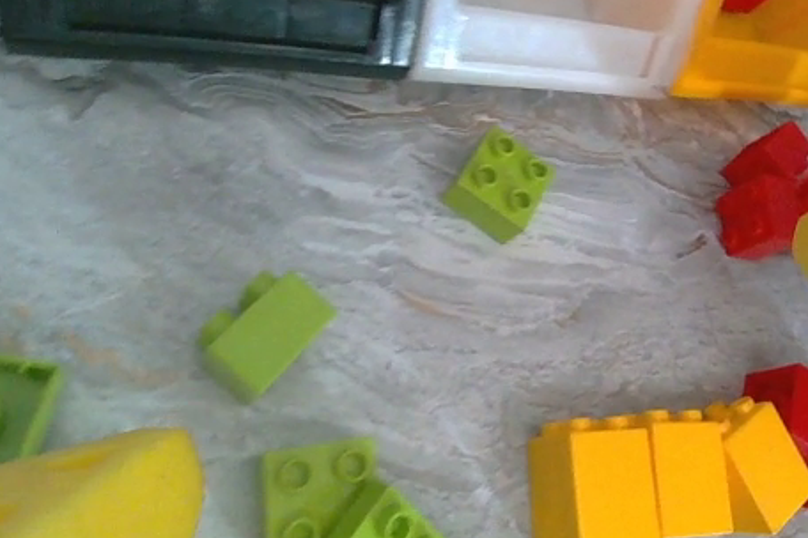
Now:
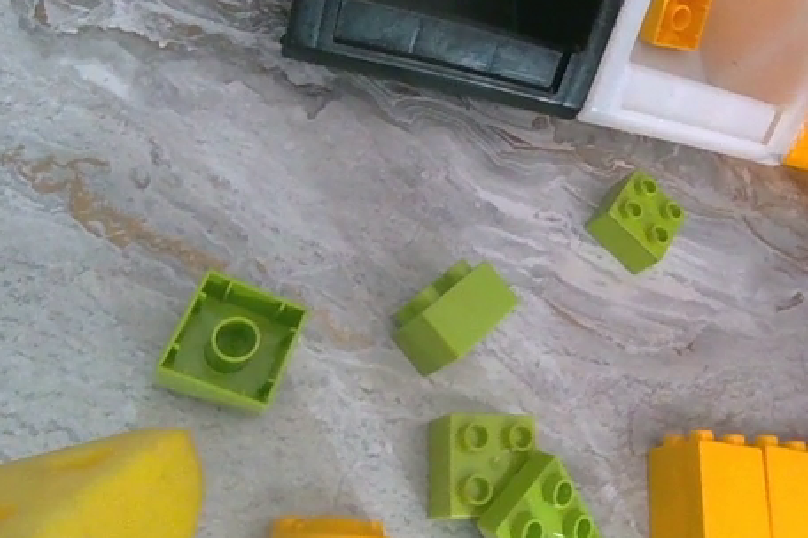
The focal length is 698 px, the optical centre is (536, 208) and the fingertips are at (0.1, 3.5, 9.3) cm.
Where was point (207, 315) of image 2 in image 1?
out of view
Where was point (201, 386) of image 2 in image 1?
out of view
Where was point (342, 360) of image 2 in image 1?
[138, 403]
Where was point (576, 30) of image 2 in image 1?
out of view
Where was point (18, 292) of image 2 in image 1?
out of view
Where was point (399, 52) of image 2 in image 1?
[162, 29]
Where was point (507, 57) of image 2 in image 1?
[305, 18]
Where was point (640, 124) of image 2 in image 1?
[490, 75]
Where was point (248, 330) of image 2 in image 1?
out of view
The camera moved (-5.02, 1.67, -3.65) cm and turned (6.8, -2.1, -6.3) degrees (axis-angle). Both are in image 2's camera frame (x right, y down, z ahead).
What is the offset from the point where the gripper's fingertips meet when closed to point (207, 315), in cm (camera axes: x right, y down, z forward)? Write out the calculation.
Match in image 1: out of view, so can't triangulate
Estimated depth: about 20.5 cm
Right of the camera = (x - centre x) * depth / focal length = (207 - 536) * 20.5 / 698 = -9.7 cm
Down from the camera = (y - centre y) * depth / focal length = (315 - 208) * 20.5 / 698 = 3.1 cm
Offset = (right, down, depth) - fingertips = (-9.7, 3.1, 20.5) - (0.1, 3.5, 9.3) = (-9.8, -0.4, 11.2) cm
Between the fingers? no
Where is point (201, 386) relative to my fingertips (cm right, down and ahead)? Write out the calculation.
Match in image 1: out of view, so can't triangulate
Estimated depth: about 19.0 cm
Right of the camera = (x - centre x) * depth / focal length = (201 - 536) * 19.0 / 698 = -9.1 cm
Down from the camera = (y - centre y) * depth / focal length = (386 - 208) * 19.0 / 698 = 4.8 cm
Offset = (right, down, depth) - fingertips = (-9.1, 4.8, 19.0) - (0.1, 3.5, 9.3) = (-9.2, 1.3, 9.7) cm
Between the fingers? no
